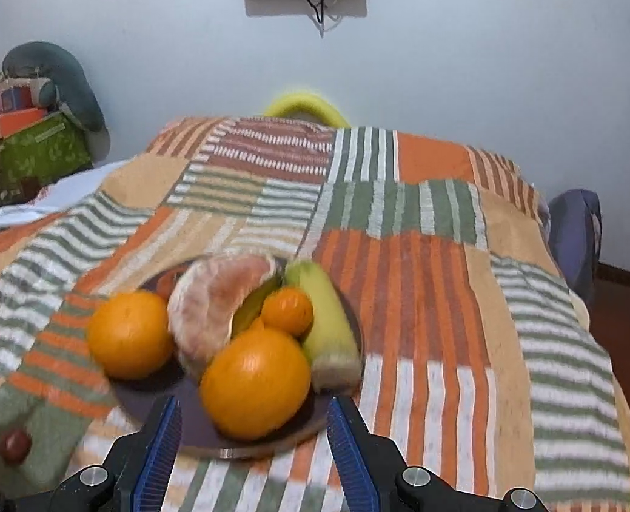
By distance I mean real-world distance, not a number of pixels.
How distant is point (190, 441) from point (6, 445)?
0.136m

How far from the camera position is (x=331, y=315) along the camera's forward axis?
0.251 metres

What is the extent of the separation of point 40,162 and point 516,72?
1825 mm

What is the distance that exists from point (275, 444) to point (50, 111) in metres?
1.693

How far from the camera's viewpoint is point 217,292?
0.794 ft

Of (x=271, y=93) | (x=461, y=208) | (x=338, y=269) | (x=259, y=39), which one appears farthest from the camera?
(x=271, y=93)

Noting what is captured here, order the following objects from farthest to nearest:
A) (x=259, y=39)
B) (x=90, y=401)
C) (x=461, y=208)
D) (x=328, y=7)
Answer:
(x=259, y=39)
(x=328, y=7)
(x=461, y=208)
(x=90, y=401)

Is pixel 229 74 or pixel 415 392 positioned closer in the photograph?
pixel 415 392

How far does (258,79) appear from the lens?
127.4cm

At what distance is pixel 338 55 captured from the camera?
3.875 ft

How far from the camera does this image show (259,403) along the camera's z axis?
0.184 metres

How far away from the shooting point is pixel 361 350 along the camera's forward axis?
26.1cm

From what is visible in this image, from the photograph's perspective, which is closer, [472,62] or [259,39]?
[472,62]

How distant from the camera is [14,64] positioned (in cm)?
112.2

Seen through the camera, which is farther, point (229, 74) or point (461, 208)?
point (229, 74)

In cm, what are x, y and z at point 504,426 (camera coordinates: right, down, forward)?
(14.2, 11.3, 22.4)

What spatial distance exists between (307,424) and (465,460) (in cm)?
11.1

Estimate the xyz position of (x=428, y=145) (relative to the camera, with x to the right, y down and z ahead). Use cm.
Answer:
(18.7, -18.1, 57.2)

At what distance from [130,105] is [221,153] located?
45.24 inches

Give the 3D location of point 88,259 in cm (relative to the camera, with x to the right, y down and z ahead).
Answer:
(-25.2, -0.3, 36.8)

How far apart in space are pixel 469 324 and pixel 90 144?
178.9 centimetres

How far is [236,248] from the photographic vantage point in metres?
0.399

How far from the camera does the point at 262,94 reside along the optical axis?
130.4 centimetres
